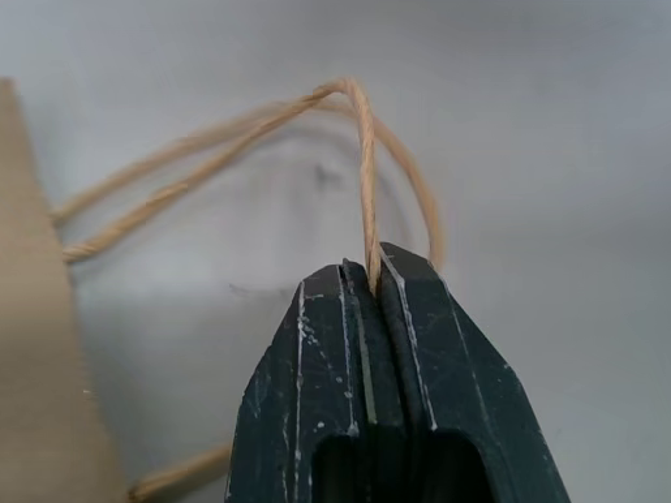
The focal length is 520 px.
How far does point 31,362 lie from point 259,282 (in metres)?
0.048

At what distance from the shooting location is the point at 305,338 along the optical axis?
0.225 ft

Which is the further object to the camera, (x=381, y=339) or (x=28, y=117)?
(x=28, y=117)

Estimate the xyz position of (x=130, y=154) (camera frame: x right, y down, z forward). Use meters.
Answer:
(-0.052, -0.025, 0.128)

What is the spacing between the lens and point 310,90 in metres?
0.134

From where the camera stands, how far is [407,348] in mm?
66

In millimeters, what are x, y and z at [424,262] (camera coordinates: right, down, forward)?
(14, 2, 84)

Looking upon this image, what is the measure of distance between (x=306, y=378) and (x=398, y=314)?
16 millimetres

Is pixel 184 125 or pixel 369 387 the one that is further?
pixel 184 125

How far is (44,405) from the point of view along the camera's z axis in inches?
3.61

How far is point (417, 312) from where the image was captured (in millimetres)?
70

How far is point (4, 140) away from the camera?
0.125 metres

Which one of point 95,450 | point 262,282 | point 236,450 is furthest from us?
point 262,282

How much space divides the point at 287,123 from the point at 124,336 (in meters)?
0.065

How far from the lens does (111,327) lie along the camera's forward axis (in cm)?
10.9

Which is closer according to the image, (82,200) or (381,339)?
(381,339)

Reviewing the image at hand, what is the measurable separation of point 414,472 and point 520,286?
2.38 inches

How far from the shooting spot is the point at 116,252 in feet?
0.384

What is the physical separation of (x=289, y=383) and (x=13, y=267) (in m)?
0.078

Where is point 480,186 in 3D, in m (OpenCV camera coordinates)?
(0.033, -0.015, 0.121)

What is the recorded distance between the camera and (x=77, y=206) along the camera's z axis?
122 millimetres

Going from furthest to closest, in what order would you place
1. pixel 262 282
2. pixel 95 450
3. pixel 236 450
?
pixel 262 282, pixel 95 450, pixel 236 450

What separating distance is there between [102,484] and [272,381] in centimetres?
4.6
